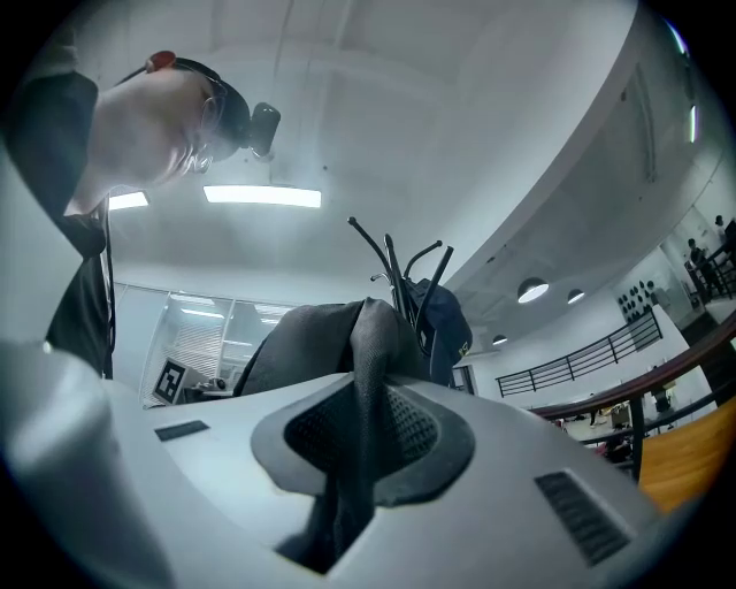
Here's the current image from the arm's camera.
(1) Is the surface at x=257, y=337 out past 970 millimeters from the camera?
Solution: Yes
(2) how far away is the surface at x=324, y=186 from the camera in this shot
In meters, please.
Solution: Maybe 2.049 meters.
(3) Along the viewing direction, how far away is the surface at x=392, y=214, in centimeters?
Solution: 238.3 centimeters from the camera.
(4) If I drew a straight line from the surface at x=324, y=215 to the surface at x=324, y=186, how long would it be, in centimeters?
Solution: Roughly 39.3 centimeters in a straight line.
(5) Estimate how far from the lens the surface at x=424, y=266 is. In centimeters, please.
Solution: 189.5 centimeters.
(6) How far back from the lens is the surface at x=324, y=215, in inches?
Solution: The camera is 90.0 inches from the surface at x=324, y=215.
